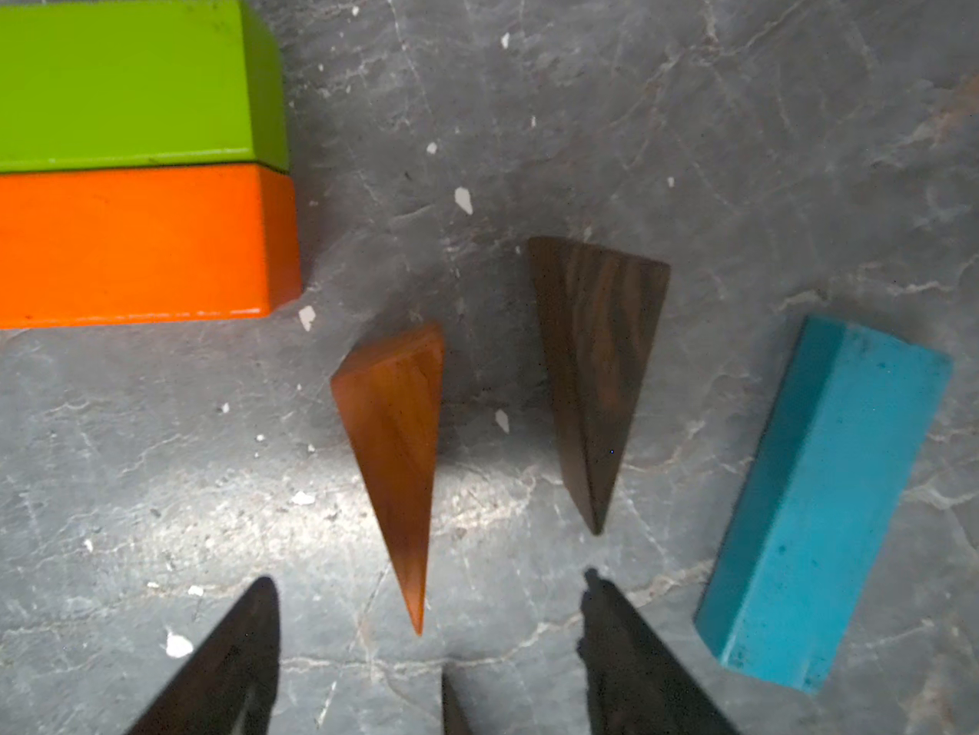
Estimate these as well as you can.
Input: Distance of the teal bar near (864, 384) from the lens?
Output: Approx. 128 mm
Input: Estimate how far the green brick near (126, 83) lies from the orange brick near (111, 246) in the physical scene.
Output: Approx. 30 mm
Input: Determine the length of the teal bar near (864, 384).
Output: Approx. 89 mm
